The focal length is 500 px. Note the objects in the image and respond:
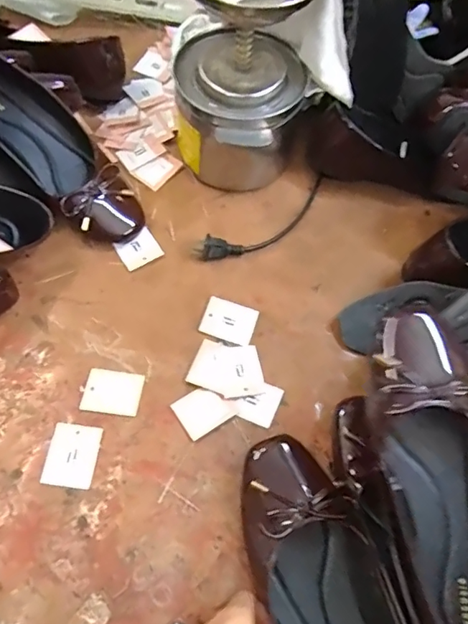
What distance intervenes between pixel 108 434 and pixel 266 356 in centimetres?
16.0

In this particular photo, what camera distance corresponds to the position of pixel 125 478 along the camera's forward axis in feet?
1.371

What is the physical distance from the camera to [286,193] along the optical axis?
1.885 feet

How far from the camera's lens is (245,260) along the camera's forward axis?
20.69 inches

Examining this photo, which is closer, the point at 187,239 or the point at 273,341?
the point at 273,341

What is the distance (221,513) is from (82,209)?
310 millimetres

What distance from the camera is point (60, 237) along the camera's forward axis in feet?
1.710

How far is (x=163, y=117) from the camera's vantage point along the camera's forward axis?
0.605m

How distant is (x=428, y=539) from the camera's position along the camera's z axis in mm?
340

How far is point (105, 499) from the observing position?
40.9 cm

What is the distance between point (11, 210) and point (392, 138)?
0.442 meters

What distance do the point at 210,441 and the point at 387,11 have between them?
0.434 metres

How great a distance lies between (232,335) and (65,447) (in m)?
0.180

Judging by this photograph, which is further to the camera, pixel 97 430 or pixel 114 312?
pixel 114 312

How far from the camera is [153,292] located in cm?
50.4

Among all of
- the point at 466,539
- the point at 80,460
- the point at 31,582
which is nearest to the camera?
the point at 466,539

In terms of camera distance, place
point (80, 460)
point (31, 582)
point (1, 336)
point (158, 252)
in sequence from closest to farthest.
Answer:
point (31, 582) < point (80, 460) < point (1, 336) < point (158, 252)

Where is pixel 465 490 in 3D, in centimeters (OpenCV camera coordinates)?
(16.1, 12.4, 34.6)

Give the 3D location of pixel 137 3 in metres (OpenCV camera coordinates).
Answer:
(-0.131, -0.419, 0.679)

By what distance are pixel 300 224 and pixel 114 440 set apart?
0.985ft

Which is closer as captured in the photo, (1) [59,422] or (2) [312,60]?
(1) [59,422]

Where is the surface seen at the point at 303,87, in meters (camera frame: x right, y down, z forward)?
(0.070, -0.228, 0.505)

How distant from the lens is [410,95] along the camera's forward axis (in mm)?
582
